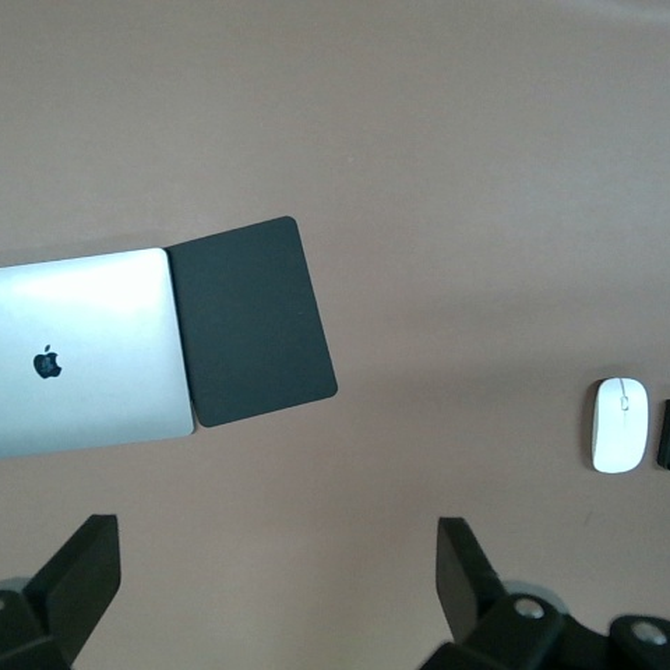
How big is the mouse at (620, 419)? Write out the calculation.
Real size ≈ 10.9 cm
Edges: (617, 472), (623, 378)
Size in the image = √((623 − 617)² + (472 − 378)²) = 94 px
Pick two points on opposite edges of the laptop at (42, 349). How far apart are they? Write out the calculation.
Real size ≈ 20.8 cm
Edges: (31, 264), (55, 449)
Size in the image = √((55 − 31)² + (449 − 264)²) = 187 px
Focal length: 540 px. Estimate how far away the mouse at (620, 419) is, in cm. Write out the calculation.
Depth = focal length × real size / size in the image = 540 × 10.9 / 94 = 62.6 cm
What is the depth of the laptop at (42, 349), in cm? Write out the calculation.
Depth = focal length × real size / size in the image = 540 × 20.8 / 187 = 60.1 cm
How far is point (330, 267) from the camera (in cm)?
60.0
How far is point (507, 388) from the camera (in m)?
0.623
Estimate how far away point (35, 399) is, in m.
0.599
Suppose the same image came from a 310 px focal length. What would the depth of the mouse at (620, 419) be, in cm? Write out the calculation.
Depth = focal length × real size / size in the image = 310 × 10.9 / 94 = 35.9 cm
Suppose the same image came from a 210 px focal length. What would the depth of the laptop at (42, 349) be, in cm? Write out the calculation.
Depth = focal length × real size / size in the image = 210 × 20.8 / 187 = 23.4 cm
